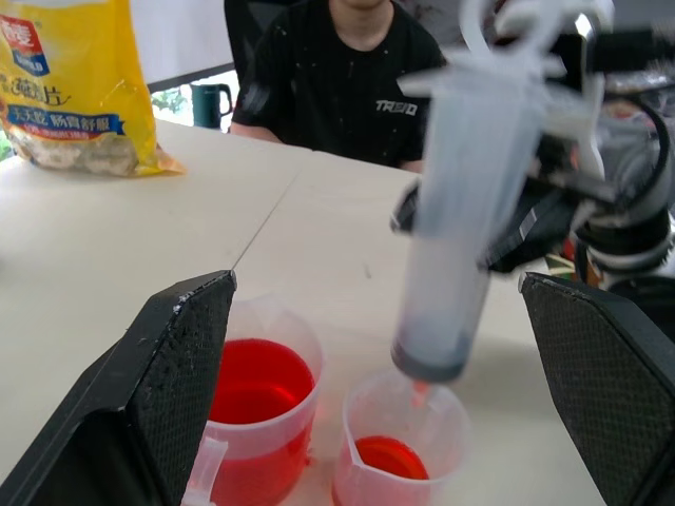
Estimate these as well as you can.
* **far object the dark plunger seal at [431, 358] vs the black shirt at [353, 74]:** The black shirt.
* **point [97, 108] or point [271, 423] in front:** Point [271, 423].
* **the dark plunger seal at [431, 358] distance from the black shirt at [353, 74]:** 81.9 centimeters.
